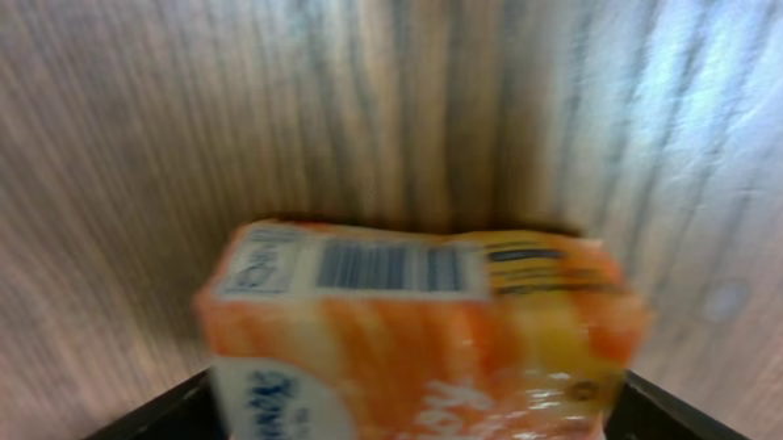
Where is the orange Kleenex tissue pack located at <425, 352> vertically relative to where my hand is pointing, in the wrist camera image? up: 0.9 in
How do I reposition the tool tip sideways and up or down so it's aimed at the barcode located at <363, 264>? left: 0.4 in, then up: 1.3 in
